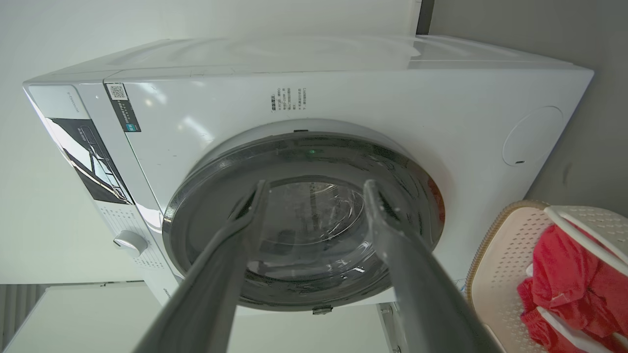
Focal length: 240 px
Point to the basket. (Use "can't see it" if it's out of view.)
505,255
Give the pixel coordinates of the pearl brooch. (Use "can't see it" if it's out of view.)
can't see it
